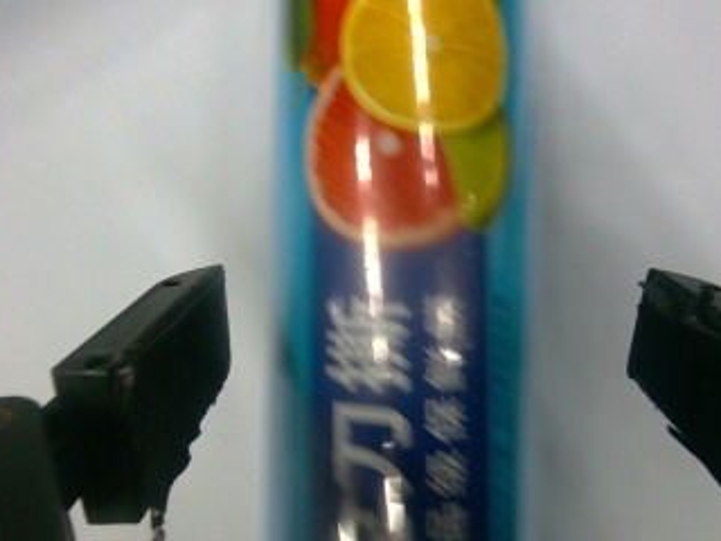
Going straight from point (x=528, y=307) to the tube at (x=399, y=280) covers 75 millimeters.
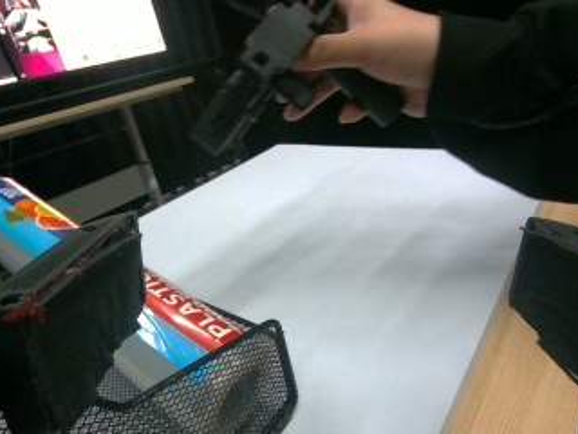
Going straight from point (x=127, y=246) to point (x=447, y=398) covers 226 millimeters.
